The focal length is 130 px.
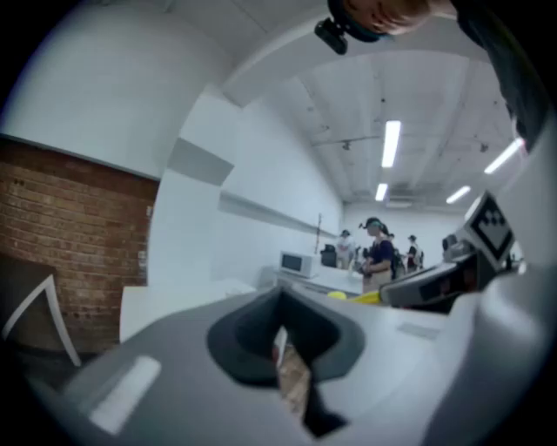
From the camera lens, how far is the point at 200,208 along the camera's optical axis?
0.799 metres

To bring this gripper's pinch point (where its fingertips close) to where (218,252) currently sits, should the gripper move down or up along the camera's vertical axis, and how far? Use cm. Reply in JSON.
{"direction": "down", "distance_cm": 20.4}

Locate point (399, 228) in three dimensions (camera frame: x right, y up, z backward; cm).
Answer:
(424.3, -19.8, -365.2)

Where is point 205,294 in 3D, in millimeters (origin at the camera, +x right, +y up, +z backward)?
(-426, -419, -651)

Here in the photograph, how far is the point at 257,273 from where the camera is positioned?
1.471 meters

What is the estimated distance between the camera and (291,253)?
4.773ft

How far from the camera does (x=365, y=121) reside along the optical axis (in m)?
1.637

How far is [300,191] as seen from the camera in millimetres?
1956

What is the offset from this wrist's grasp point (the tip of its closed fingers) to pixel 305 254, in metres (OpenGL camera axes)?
(0.276, -0.284, -1.245)

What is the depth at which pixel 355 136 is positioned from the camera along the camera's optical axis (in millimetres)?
2026

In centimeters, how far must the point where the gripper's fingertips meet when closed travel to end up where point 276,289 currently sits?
1.4

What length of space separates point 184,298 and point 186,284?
0.191m

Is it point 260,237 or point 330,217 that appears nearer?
point 260,237

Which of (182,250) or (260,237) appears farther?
(260,237)

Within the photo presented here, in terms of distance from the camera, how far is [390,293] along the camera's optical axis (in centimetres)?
11.8

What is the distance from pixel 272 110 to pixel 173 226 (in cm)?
170.6

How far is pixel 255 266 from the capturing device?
1453 mm

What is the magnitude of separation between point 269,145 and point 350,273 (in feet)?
5.825

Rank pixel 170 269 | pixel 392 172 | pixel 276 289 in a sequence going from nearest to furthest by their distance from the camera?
pixel 276 289
pixel 170 269
pixel 392 172

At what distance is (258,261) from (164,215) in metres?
1.090

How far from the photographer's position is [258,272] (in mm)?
1498

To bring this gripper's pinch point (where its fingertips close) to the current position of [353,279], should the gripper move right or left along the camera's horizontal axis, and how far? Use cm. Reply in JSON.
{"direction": "right", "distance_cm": 88.6}

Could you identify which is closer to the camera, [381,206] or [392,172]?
[392,172]

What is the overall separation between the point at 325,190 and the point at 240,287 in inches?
109.91

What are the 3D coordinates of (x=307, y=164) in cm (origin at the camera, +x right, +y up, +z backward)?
(50.0, 103.3, -215.9)

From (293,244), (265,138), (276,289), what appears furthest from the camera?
(293,244)

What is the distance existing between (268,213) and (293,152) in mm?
993
